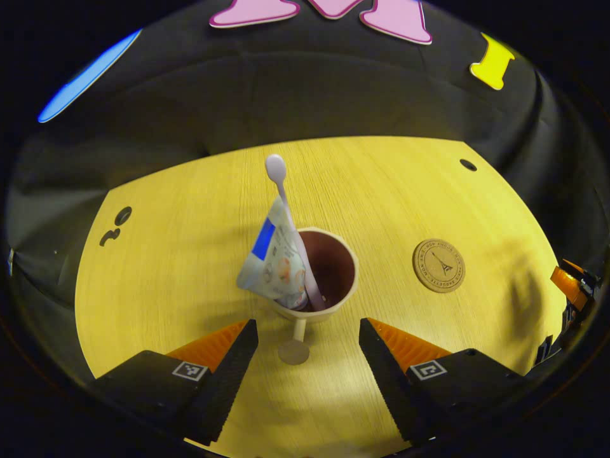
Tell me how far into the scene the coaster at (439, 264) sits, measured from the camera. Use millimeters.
240 mm
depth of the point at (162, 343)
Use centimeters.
17.3 cm
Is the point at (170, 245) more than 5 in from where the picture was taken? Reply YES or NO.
YES
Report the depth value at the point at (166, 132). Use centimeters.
27.4 cm
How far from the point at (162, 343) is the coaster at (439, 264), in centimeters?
39.8 cm
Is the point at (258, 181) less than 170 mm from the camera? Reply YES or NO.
NO
